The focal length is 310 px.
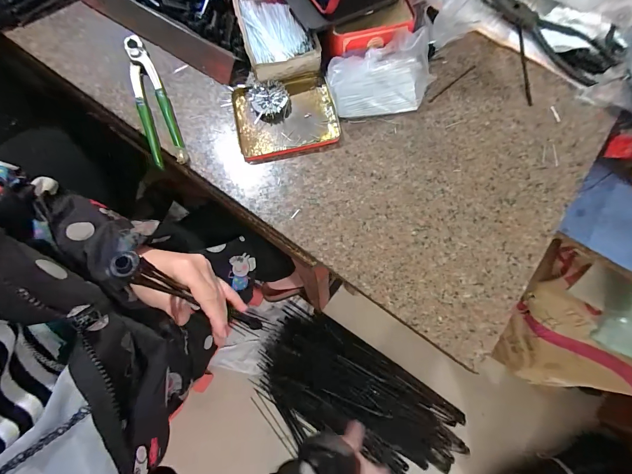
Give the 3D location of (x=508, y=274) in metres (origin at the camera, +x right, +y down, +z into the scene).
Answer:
(0.193, 0.038, 0.307)

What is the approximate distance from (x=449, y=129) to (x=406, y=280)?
0.192 meters

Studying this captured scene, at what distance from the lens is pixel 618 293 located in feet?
1.529

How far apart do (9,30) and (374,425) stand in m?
1.164

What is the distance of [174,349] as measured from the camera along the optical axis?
16.53 inches

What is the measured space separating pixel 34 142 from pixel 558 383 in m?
1.327

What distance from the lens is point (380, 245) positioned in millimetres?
320

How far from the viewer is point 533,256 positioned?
0.311 metres

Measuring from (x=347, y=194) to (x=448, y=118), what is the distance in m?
0.159

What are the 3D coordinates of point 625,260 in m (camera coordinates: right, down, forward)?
(0.365, 0.027, 0.361)

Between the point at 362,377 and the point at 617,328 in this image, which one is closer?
the point at 617,328

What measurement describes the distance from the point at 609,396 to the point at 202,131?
4.072 feet

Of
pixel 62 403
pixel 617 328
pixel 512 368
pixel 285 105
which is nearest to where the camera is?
pixel 62 403

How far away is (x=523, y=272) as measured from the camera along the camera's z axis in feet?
1.008

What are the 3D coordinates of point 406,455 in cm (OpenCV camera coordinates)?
(26.4, 64.0, 89.7)

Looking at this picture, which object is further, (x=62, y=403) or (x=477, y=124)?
(x=477, y=124)

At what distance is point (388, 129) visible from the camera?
36.4 cm

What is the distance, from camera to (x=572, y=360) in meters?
0.763

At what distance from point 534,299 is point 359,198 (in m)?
0.695

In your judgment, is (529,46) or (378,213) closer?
(378,213)

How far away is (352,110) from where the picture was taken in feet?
1.205

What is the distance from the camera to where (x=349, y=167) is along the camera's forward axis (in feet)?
1.149

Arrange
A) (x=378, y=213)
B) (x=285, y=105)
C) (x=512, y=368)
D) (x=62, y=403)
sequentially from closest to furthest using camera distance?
1. (x=62, y=403)
2. (x=378, y=213)
3. (x=285, y=105)
4. (x=512, y=368)
